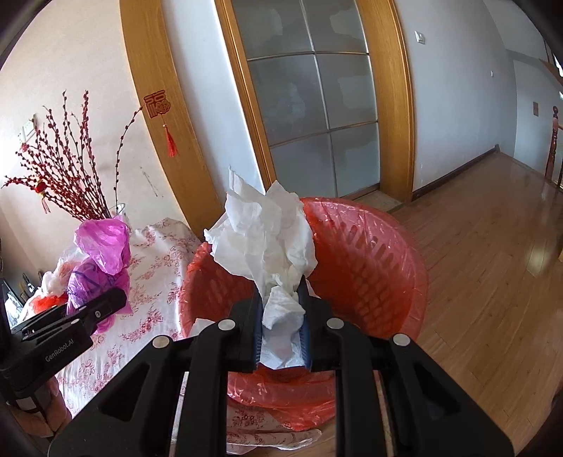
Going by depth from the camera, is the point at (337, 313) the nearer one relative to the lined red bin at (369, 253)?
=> Nope.
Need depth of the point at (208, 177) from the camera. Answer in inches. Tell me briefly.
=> The depth of the point at (208, 177) is 31.0 inches.
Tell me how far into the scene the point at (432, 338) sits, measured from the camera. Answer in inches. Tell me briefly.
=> The depth of the point at (432, 338) is 25.8 inches.
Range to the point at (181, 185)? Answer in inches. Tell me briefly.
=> The distance from the camera to the point at (181, 185) is 29.9 inches.
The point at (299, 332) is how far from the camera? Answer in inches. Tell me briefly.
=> Relative to the camera, the point at (299, 332) sits at a depth of 3.6 inches.
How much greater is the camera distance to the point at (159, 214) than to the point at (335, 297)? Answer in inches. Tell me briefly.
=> Measured from the camera, the point at (159, 214) sits behind the point at (335, 297) by 15.5 inches.
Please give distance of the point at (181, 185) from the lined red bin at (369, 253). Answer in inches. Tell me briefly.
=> Between the point at (181, 185) and the lined red bin at (369, 253), the distance is 28.3 inches.
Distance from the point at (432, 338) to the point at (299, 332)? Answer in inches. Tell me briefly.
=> A string stretched from the point at (299, 332) to the point at (432, 338) would measure 37.0 inches.
